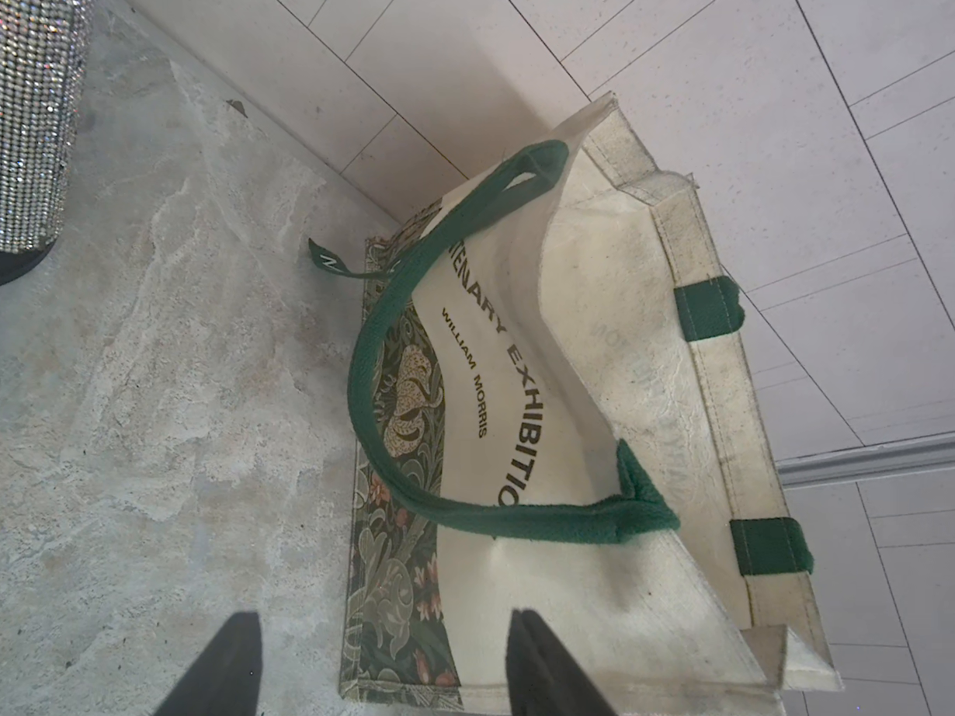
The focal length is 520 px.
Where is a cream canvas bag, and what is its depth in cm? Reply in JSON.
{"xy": [568, 478], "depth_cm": 22.7}
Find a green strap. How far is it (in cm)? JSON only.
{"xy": [770, 547], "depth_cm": 32.7}
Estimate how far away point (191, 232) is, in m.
0.353
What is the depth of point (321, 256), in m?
0.418
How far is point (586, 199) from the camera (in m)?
0.361
